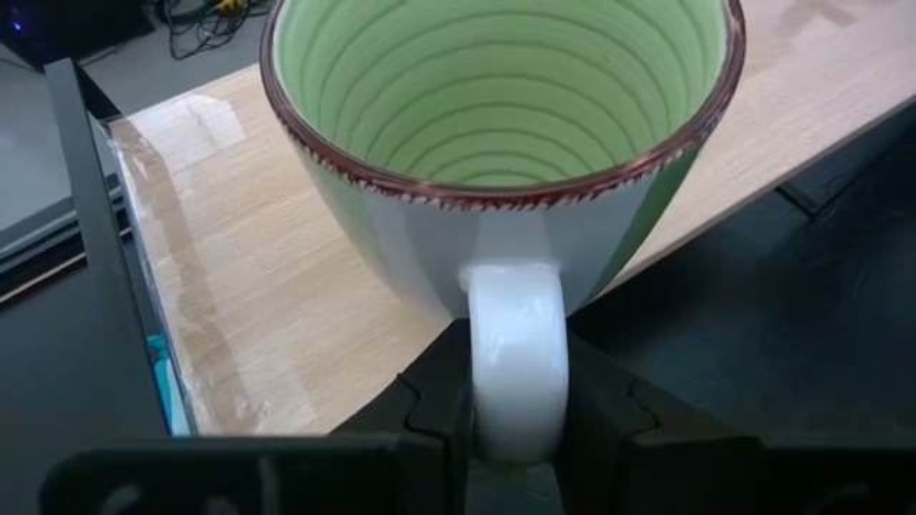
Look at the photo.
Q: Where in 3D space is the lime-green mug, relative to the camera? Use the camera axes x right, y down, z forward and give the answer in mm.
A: (13, -45, 148)
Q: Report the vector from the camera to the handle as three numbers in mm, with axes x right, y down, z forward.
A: (10, 17, 78)
